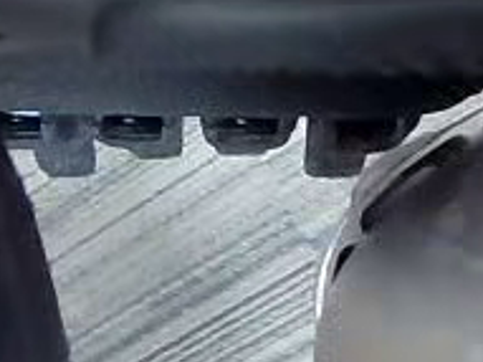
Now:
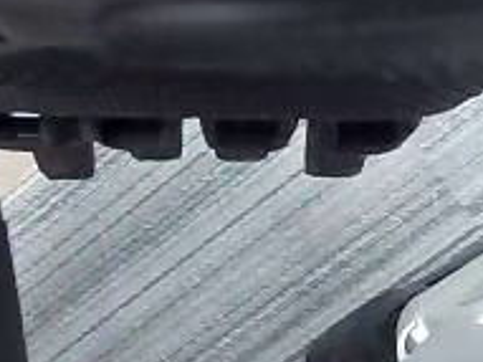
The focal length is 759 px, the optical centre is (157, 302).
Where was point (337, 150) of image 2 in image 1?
on the gripper
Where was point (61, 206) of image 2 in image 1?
out of view
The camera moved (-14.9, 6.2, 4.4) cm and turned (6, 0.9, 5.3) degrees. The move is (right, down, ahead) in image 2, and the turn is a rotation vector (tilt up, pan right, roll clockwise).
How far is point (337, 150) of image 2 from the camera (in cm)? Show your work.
In image 1: it moves with the camera, so can't triangulate
Estimated depth ≈ 10.8 cm
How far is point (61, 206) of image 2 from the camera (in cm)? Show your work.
In image 1: out of view, so can't triangulate
Estimated depth ≈ 65.2 cm
